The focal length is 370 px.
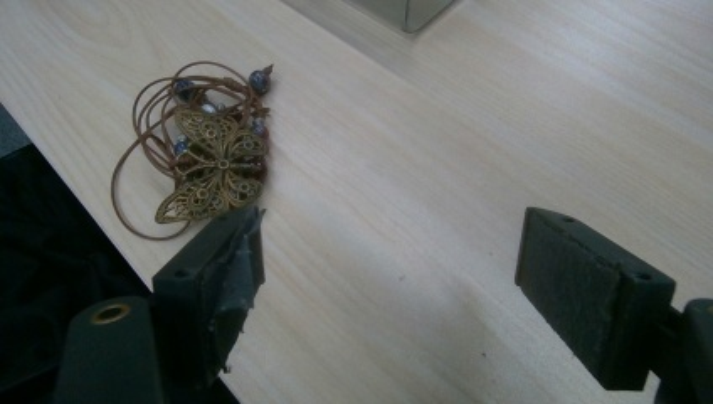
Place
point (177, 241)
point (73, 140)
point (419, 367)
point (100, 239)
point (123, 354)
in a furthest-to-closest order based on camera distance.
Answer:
point (100, 239) → point (73, 140) → point (177, 241) → point (419, 367) → point (123, 354)

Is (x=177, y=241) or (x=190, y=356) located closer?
(x=190, y=356)

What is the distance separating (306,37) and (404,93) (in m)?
0.060

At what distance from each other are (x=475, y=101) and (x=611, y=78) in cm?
6.3

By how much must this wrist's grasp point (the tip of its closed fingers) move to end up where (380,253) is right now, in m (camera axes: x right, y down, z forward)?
(0.000, 0.012, 0.023)

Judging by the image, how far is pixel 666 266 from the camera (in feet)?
0.421

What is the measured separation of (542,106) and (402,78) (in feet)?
0.205

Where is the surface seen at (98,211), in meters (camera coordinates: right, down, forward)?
(-0.105, 0.004, 0.149)

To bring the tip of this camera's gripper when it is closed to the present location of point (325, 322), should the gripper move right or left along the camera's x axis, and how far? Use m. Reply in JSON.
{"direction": "left", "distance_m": 0.019}

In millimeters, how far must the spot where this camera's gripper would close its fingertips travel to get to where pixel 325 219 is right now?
36

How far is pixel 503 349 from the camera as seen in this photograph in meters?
0.120

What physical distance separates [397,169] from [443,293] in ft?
0.170

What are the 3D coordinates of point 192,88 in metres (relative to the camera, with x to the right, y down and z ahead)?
(-0.073, -0.051, 0.163)

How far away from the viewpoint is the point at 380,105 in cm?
16.3

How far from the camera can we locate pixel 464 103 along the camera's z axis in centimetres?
16.1

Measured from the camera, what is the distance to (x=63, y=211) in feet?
0.839

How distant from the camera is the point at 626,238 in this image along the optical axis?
13.3cm

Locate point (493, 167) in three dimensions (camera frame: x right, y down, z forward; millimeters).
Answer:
(56, -14, 147)

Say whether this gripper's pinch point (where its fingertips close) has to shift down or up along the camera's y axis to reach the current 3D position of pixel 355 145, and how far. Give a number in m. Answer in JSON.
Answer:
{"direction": "up", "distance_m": 0.030}

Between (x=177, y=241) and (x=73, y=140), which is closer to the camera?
(x=177, y=241)

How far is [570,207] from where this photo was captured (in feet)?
0.457

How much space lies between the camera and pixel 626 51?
168 millimetres

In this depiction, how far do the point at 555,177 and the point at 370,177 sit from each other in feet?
0.240

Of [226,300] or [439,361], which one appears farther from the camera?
[439,361]

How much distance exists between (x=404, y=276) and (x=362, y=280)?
1.5cm

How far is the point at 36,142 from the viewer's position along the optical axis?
6.51 inches

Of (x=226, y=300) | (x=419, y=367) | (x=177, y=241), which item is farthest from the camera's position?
(x=177, y=241)
